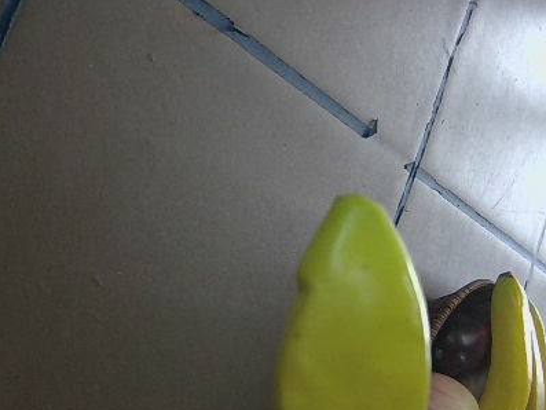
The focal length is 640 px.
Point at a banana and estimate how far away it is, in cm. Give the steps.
Position in the image: (509, 384)
Opposite edges: (490, 365), (531, 370)
Size in pixels = √((531 - 490)² + (370 - 365)²) = 41 px
True size ≈ 3.8 cm
Depth = focal length · true size / size in pixels = 640 · 3.8 / 41 = 59.3 cm
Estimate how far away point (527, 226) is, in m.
0.845
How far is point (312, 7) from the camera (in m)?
0.444
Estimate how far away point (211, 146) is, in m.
0.393
